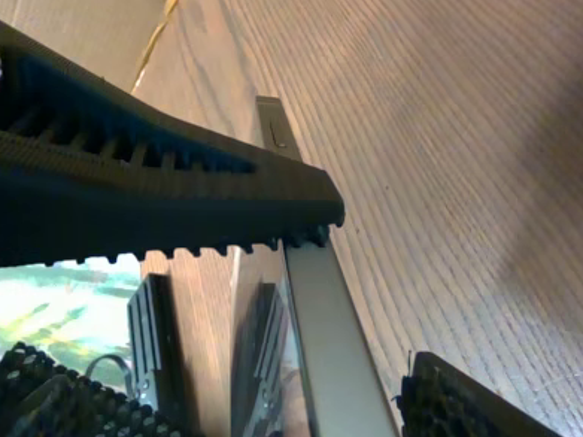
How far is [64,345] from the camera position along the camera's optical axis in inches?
46.13

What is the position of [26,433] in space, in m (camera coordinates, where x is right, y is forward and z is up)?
(-0.041, 0.070, -0.034)

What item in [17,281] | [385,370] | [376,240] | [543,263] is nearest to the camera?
[543,263]

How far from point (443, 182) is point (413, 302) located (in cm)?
6.0

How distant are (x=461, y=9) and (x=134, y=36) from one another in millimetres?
511

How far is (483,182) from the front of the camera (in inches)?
9.10

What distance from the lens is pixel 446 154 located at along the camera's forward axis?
0.250 metres

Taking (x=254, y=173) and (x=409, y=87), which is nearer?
(x=254, y=173)

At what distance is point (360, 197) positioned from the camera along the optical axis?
0.950 ft

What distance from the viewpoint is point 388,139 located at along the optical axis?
11.12 inches

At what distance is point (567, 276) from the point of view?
196 millimetres

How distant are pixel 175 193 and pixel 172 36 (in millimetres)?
610

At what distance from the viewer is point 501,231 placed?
0.722ft

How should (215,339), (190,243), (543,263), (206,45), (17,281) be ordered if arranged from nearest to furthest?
(190,243), (543,263), (215,339), (206,45), (17,281)

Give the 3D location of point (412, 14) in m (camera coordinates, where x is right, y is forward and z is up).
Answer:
(0.067, 0.288, 0.116)

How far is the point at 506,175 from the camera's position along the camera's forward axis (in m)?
0.224

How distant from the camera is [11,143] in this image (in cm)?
5.2

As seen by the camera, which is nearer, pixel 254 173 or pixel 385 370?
pixel 254 173

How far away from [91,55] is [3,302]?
25.31 inches

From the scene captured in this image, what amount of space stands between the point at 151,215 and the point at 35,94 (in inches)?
1.37

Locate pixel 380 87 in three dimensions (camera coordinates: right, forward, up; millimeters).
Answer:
(51, 295, 77)

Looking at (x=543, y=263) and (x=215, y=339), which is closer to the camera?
(x=543, y=263)

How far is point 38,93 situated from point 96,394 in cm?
8.4
